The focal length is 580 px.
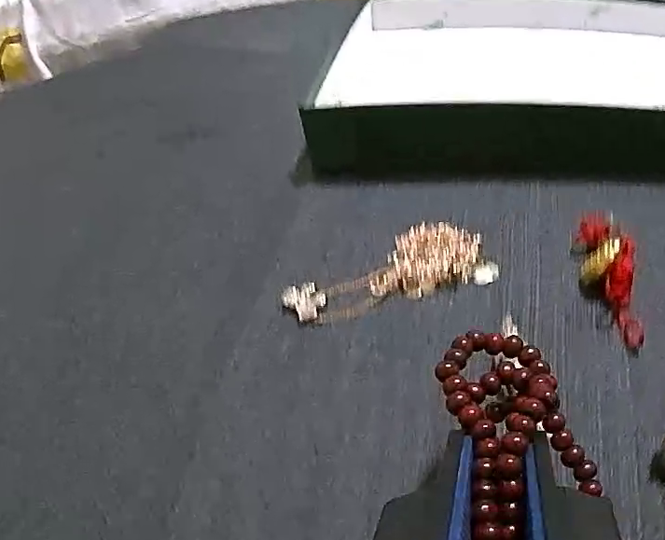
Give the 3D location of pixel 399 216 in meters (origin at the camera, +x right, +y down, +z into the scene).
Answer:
(0.028, -0.023, 0.244)

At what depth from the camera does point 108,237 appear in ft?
0.898

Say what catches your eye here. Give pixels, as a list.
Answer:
- dark red bead strand (498,414)

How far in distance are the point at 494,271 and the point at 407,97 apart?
6.08 inches

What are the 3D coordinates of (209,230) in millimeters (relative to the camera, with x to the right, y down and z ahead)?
(-57, -18, 260)

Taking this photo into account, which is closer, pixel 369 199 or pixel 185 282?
pixel 185 282

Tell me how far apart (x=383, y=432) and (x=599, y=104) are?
0.551ft

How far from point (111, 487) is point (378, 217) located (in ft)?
0.497

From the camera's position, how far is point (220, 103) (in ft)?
1.191

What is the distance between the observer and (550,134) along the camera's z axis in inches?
9.42

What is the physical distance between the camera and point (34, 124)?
42.1cm

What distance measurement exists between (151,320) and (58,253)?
0.092 meters

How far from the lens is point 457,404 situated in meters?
0.124

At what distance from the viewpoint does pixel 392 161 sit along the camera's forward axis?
0.261 m

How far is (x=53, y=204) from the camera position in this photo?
312 millimetres

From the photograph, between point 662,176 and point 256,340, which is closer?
point 256,340

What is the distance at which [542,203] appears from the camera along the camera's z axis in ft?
0.775
